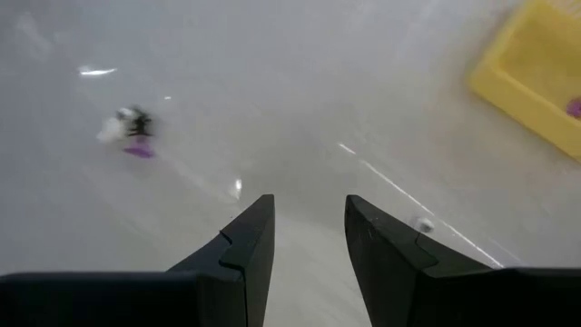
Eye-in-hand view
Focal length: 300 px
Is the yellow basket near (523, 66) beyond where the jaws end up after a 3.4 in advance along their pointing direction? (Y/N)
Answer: Y.
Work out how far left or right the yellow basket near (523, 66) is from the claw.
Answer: 185 mm right, roughly.
